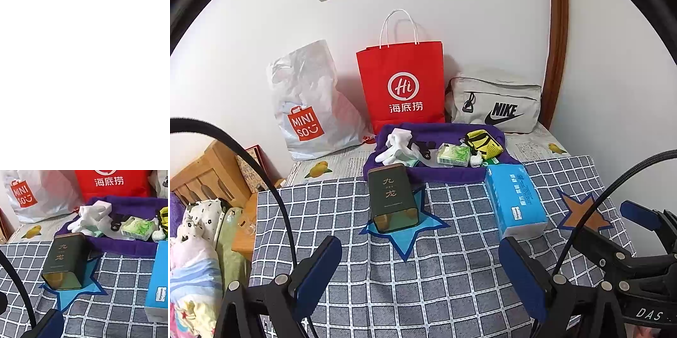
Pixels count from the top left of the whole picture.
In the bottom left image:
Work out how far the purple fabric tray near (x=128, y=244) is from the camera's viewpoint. 16 in
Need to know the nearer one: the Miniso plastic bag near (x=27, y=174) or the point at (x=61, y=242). the point at (x=61, y=242)
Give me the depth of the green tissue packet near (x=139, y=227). 17 in
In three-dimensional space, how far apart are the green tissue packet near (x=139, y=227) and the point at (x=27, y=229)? 17 in
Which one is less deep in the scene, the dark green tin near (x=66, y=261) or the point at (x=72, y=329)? the point at (x=72, y=329)
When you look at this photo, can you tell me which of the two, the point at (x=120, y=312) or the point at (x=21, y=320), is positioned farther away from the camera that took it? the point at (x=21, y=320)
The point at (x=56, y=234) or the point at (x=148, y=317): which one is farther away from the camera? the point at (x=56, y=234)
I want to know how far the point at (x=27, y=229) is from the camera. 27 in
